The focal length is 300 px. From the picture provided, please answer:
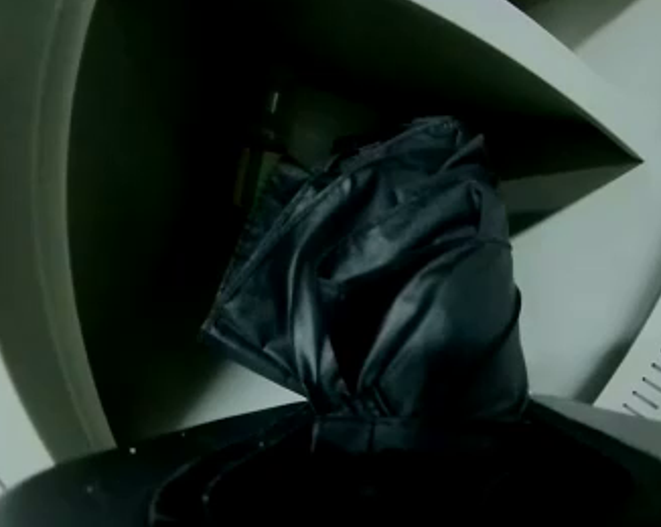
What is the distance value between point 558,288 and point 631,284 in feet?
0.19

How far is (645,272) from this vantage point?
121mm

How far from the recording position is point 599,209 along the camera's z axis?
0.16m

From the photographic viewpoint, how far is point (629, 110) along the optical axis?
0.339ft

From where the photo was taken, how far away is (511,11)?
0.08m

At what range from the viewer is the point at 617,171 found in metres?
0.14

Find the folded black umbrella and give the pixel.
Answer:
[382, 278]

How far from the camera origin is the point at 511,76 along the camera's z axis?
110 millimetres

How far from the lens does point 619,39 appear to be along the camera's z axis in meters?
0.13

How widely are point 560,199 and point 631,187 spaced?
2.33 inches

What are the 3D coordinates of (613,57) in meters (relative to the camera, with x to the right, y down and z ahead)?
(0.205, -0.162, 0.139)

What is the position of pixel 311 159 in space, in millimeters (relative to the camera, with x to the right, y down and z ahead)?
(-29, -140, 409)

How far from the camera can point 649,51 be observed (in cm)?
10.9

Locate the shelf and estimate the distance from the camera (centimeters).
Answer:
(432, 9), 8.0 centimeters

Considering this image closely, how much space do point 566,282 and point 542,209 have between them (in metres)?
0.07
